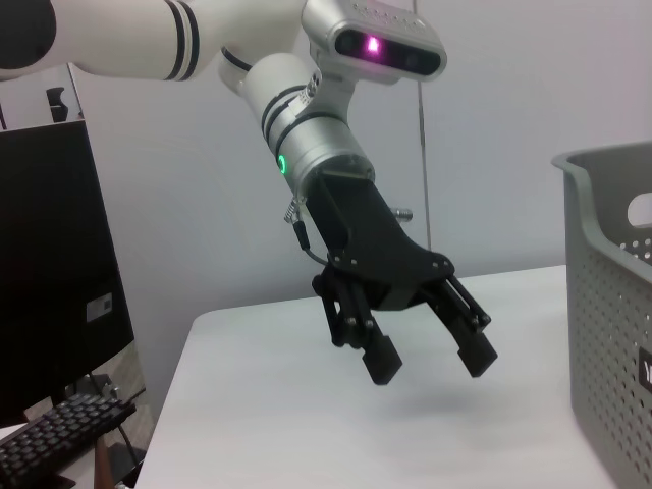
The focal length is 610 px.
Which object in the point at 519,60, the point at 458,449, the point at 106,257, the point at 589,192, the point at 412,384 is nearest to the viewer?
the point at 589,192

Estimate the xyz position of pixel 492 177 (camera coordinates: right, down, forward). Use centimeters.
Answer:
(19.0, -8.2, 73.5)

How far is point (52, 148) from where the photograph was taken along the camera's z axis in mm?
808

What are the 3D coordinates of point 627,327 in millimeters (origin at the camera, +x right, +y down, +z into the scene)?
(155, 43, 328)

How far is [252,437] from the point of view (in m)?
0.466

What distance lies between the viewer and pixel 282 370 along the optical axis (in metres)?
0.563

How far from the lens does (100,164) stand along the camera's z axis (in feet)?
2.361

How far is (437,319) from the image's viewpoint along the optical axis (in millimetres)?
627

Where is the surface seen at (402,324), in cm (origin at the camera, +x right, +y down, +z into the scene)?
(7.2, 7.9, 62.6)

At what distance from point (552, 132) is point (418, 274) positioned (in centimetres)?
41.1

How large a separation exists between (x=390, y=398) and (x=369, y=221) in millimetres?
164

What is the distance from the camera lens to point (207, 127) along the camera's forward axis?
2.321ft

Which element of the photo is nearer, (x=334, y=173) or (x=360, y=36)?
(x=360, y=36)

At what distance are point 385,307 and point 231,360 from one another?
24.4 centimetres

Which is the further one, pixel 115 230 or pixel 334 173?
pixel 115 230

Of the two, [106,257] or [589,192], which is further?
[106,257]

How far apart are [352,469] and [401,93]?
0.434 m

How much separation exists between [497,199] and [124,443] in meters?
1.126

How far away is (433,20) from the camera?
0.680 metres

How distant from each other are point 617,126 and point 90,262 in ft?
2.293

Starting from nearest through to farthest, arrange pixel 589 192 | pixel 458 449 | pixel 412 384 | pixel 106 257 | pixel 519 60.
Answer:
pixel 589 192 < pixel 458 449 < pixel 412 384 < pixel 519 60 < pixel 106 257

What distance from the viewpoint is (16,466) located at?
778 millimetres

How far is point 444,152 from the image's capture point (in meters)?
0.723
